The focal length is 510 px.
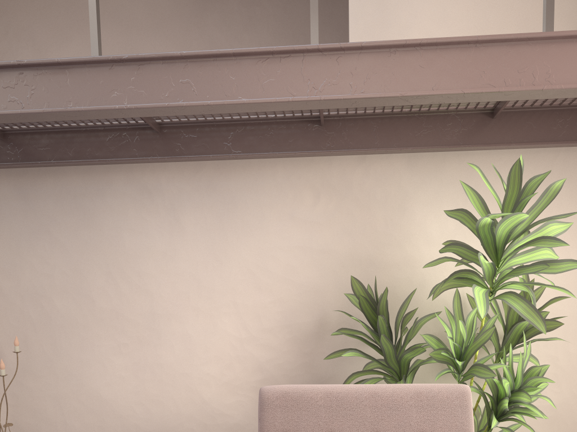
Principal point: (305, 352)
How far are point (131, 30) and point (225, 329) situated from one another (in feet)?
11.0

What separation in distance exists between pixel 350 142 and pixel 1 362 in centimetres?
216

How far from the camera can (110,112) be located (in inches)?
80.1

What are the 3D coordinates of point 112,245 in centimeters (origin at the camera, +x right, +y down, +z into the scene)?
(-106, -59, 280)

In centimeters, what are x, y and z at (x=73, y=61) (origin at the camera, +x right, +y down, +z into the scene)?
(-91, -114, 200)

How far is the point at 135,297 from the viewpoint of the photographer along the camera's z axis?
282cm

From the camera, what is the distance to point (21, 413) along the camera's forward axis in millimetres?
2930

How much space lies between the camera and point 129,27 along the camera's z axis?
4.46 meters

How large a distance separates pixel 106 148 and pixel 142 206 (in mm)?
356

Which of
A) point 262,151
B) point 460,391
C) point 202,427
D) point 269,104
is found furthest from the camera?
point 202,427

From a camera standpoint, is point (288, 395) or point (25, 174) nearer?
point (288, 395)

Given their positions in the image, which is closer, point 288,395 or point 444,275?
point 288,395

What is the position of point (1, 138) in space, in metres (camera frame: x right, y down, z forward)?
(-1.64, -1.16, 2.76)

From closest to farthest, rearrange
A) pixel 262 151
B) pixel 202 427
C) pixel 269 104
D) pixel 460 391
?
1. pixel 460 391
2. pixel 269 104
3. pixel 262 151
4. pixel 202 427

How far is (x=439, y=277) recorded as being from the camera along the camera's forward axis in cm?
270

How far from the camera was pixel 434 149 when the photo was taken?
2.60 metres

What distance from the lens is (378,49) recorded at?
1943 millimetres

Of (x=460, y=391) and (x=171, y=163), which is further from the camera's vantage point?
(x=171, y=163)

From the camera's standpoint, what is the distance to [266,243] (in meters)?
2.74

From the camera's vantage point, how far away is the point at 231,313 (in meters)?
2.79

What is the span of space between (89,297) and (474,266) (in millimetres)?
2096

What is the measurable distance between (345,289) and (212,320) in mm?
743

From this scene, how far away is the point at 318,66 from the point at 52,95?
107 centimetres
